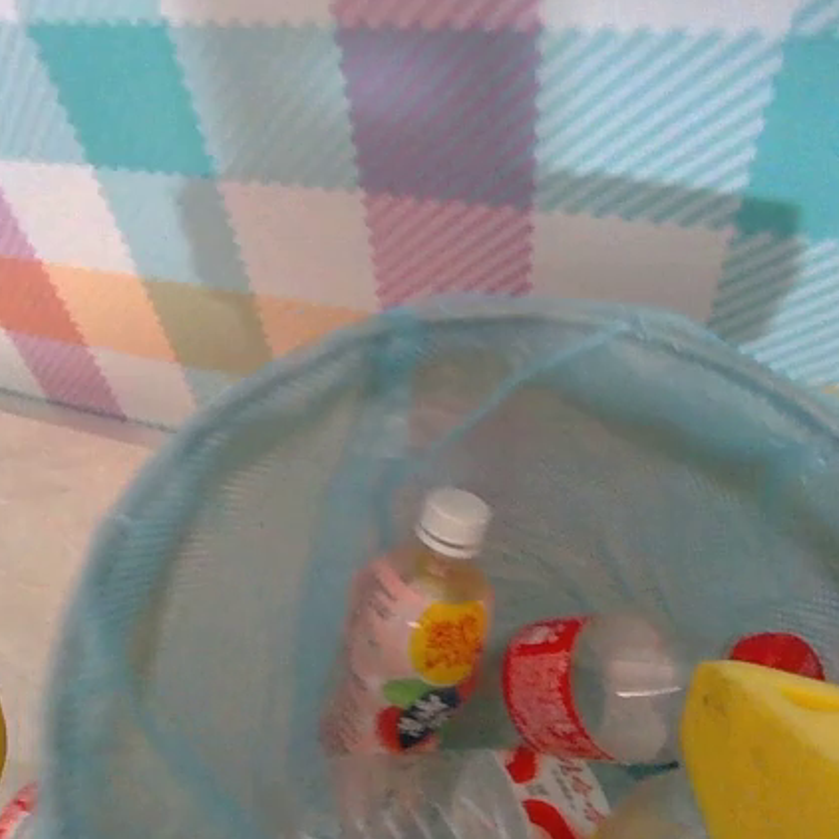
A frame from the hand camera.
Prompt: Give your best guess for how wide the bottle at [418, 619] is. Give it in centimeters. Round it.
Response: 6

